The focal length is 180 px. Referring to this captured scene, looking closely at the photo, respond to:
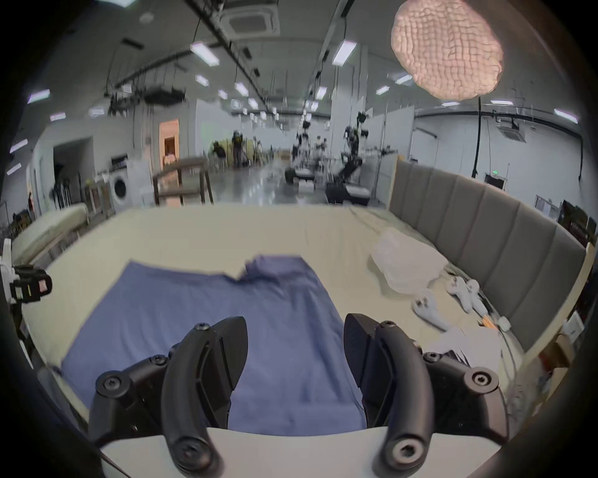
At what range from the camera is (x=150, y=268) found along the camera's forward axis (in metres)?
0.434

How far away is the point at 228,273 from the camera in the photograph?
0.473 m

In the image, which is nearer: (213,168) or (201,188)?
(201,188)

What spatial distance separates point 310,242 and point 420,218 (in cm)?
60.5

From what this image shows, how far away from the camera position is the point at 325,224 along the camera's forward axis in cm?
82.2

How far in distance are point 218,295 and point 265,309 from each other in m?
0.128

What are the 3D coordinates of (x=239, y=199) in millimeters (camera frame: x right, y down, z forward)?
(-1060, -701, 2945)

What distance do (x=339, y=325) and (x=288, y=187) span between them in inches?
145.17

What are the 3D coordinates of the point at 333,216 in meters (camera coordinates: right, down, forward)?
(0.182, -0.123, 0.925)

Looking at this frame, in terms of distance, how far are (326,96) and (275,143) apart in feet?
10.010

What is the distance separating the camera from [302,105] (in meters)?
6.157

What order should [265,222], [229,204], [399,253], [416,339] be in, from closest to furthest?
[416,339]
[399,253]
[265,222]
[229,204]

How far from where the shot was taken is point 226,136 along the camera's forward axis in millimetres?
6243

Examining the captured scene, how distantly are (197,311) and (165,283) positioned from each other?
15.9cm

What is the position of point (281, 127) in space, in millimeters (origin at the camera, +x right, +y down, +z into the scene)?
(-773, -4809, 6601)

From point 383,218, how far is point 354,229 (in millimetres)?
288

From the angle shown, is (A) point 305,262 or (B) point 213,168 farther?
(B) point 213,168

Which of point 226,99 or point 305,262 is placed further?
point 226,99

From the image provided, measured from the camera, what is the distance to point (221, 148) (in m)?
5.539

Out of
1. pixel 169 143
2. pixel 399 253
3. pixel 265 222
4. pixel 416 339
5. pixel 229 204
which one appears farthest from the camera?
pixel 169 143

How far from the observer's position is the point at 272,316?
1.186 feet

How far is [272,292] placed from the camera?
425 millimetres

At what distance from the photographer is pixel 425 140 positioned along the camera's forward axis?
6.309m
